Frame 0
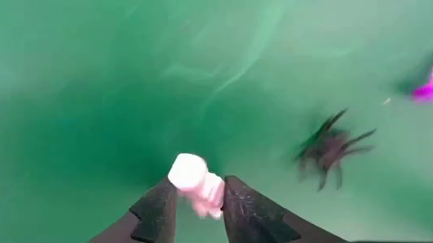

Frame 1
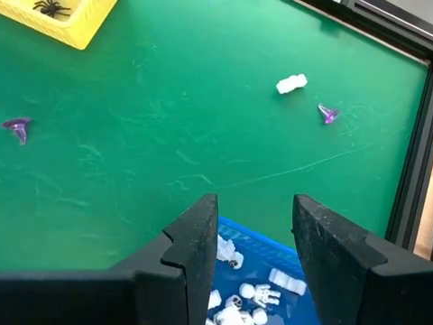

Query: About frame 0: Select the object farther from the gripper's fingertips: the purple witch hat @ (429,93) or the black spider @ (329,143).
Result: The purple witch hat
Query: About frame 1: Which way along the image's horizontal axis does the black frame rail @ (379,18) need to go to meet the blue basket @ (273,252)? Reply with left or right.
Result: Left
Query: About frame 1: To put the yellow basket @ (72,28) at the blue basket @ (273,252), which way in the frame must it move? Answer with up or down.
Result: Down
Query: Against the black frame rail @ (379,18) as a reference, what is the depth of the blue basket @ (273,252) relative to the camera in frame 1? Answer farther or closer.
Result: Closer
